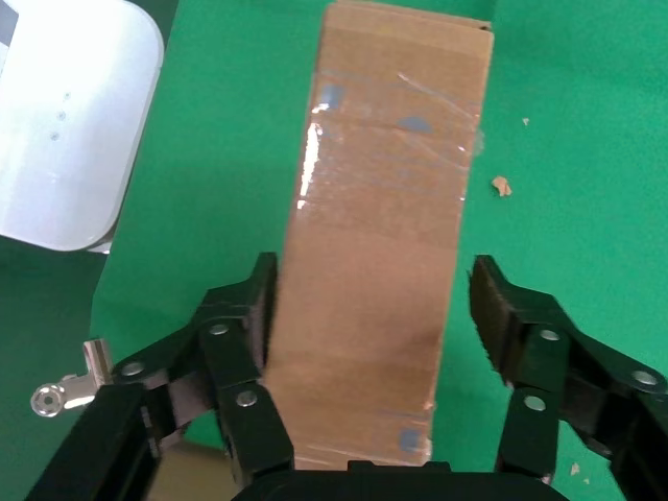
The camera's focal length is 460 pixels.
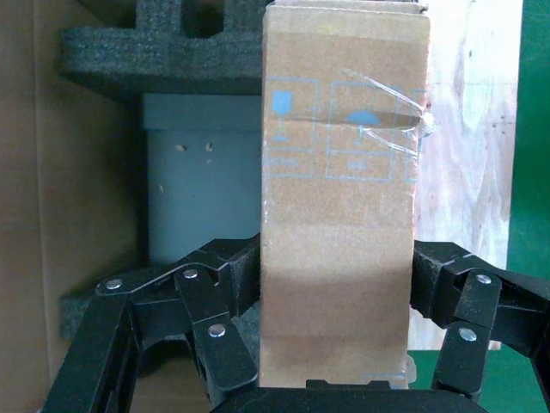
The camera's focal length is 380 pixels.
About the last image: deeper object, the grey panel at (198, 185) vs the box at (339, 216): grey panel
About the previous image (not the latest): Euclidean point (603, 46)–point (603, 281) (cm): 19
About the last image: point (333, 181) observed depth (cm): 12
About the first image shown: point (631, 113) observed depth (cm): 36
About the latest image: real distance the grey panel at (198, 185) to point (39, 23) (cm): 21
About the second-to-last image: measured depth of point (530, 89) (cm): 37
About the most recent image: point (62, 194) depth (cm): 39
